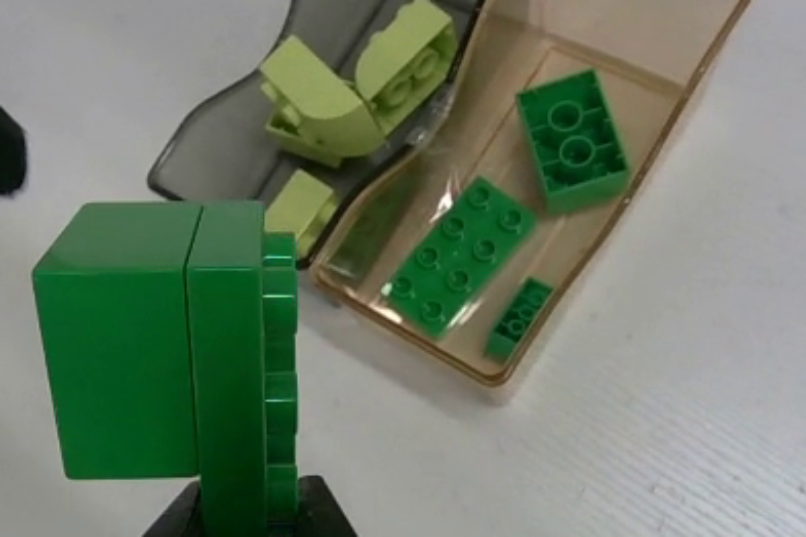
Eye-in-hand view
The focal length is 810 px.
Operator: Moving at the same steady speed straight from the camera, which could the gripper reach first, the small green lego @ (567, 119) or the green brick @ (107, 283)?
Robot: the green brick
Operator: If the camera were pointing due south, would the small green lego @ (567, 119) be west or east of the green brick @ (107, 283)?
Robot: west
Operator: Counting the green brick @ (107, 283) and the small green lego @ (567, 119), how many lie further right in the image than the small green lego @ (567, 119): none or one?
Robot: none
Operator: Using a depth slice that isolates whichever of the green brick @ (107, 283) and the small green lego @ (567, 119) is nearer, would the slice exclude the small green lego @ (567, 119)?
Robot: yes
